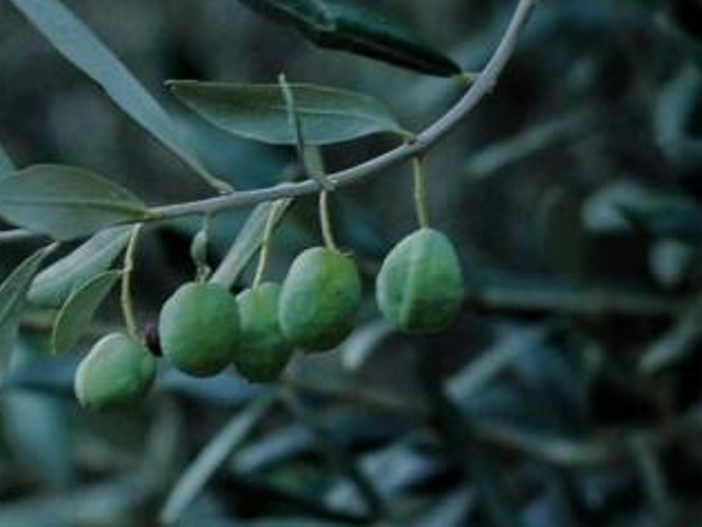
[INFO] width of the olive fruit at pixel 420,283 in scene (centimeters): 1.8
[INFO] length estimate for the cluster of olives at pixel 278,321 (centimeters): 6.9
